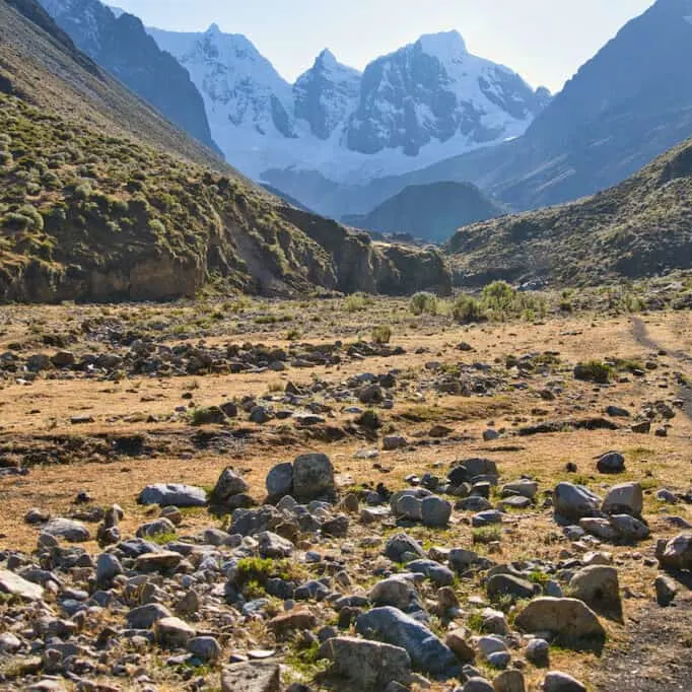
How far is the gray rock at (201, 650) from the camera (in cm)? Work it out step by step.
Opposite edges: (186, 649), (221, 649)
Physical size ≈ 28.6 cm
Size in pixels = 221 - 186 = 35 px
Focal length ≈ 830 px
Depth = focal length · physical size / size in pixels = 830 · 28.6 / 35 = 678.2 cm
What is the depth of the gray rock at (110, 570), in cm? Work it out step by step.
Opposite edges: (108, 551), (108, 584)
Physical size ≈ 31.6 cm
Size in pixels = 584 - 551 = 33 px
Depth = focal length · physical size / size in pixels = 830 · 31.6 / 33 = 794.8 cm
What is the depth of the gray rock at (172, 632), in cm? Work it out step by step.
Opposite edges: (153, 631), (196, 631)
Physical size ≈ 35.3 cm
Size in pixels = 196 - 153 = 43 px
Depth = focal length · physical size / size in pixels = 830 · 35.3 / 43 = 681.4 cm
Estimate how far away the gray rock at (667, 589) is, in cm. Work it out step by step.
Opposite edges: (663, 575), (663, 606)
Physical size ≈ 34.6 cm
Size in pixels = 606 - 575 = 31 px
Depth = focal length · physical size / size in pixels = 830 · 34.6 / 31 = 926.4 cm
